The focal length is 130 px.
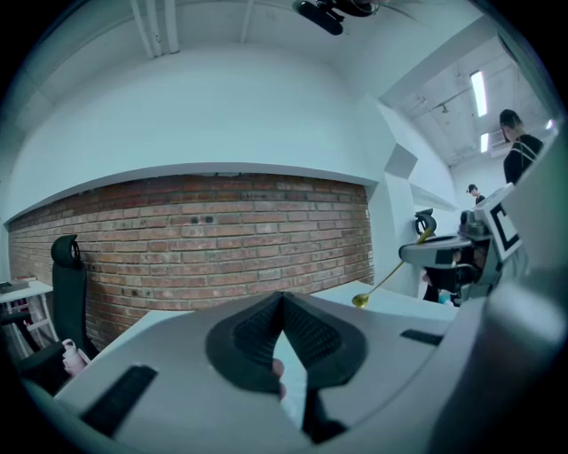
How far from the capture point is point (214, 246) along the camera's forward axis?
59.1cm

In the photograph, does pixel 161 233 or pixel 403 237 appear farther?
pixel 403 237

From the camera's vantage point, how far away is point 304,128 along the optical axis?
0.662m

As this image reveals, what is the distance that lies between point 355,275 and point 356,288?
153mm

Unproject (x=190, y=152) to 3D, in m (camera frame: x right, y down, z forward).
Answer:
(-0.406, -0.328, 0.469)

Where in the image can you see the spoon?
(383,282)

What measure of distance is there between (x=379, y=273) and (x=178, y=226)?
1291 mm

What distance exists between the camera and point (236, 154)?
53.1 centimetres

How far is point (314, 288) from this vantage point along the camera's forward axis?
0.719 m

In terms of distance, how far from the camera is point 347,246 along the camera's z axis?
2.696 ft

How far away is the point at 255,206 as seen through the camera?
67.0 centimetres

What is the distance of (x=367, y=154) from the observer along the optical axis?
81.7cm

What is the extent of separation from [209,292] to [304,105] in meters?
1.215

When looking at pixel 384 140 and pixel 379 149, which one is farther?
pixel 379 149

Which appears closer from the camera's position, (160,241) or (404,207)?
(160,241)

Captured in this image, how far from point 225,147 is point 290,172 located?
13.33 inches

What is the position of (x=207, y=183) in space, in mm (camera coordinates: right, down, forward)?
(-386, -220, 607)

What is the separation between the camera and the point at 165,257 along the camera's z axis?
1.681 ft
